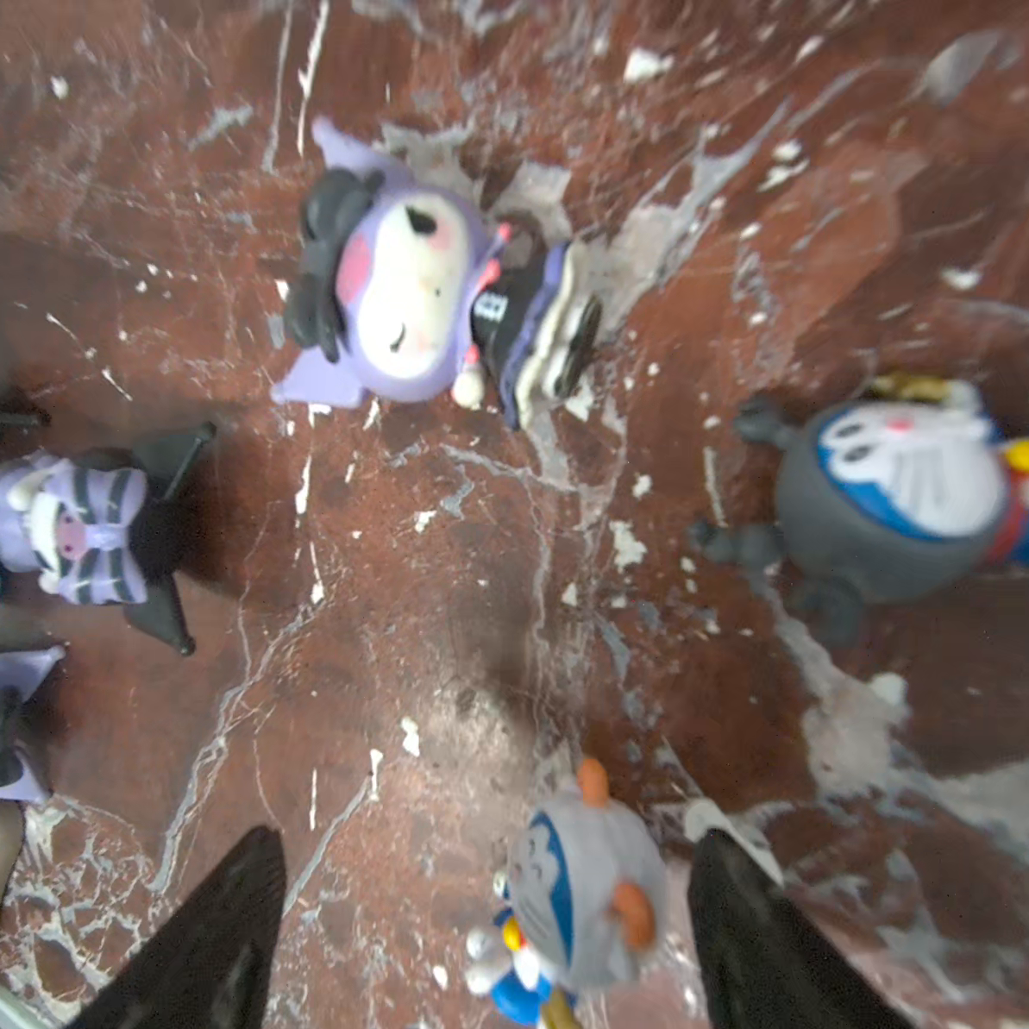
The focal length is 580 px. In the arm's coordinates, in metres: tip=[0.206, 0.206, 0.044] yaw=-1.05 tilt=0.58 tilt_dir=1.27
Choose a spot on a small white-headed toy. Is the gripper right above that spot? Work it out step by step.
Small white-headed toy: pixel (578, 925)
Spot straight below the gripper: (541, 756)
Gap right in the image ≈ 0.016 m
Gap up in the image ≈ -0.012 m
Image right, in the arm's axes = (cos(yaw), sin(yaw)) = (cos(-1.05), sin(-1.05)) = (0.498, -0.867)
Image up, in the arm's axes = (-sin(yaw), cos(yaw)) = (0.867, 0.498)
Move = gap right × image right + gap up × image up = 0.016 × (0.498, -0.867) + (-0.012) × (0.867, 0.498) = (-0.002, -0.020) m
New position = tip + move = (0.206, 0.206) + (-0.002, -0.020) = (0.204, 0.186) m
Distance to move = √((-0.002)² + (-0.020)²) = 0.02010 m
Lined up (within 0.02 m)? 0.02010 ≥ 0.02, so no
